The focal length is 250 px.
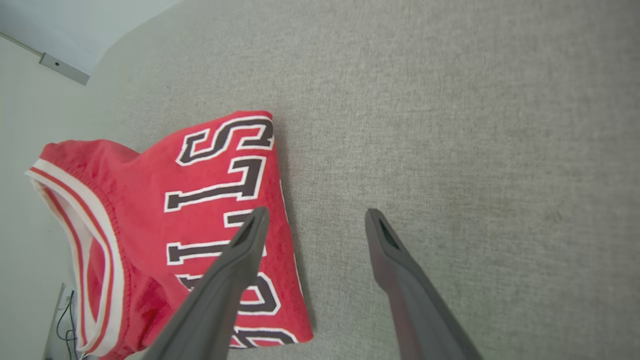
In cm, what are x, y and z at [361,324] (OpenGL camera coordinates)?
(2.2, -7.8, -13.1)

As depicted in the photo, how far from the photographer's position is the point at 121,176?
177mm

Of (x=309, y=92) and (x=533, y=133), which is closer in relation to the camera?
(x=533, y=133)

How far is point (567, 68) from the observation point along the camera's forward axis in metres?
0.113

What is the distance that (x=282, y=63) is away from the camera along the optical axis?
0.191m

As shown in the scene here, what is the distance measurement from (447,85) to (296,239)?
126mm

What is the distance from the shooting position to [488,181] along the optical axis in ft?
0.386

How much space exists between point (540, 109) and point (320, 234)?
130 mm

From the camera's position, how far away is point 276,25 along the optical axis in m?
0.207

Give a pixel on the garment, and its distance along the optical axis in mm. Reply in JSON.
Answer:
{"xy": [150, 209], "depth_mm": 158}

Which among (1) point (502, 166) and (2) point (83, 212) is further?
(2) point (83, 212)

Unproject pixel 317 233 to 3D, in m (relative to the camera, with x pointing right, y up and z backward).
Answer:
(-0.002, -0.032, -0.148)

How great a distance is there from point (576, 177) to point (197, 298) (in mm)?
155

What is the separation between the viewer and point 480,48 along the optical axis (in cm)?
13.2

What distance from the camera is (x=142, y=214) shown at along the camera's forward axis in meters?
0.161

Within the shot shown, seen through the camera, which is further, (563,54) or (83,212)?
(83,212)

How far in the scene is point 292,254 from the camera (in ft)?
0.471

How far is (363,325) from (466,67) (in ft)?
0.498
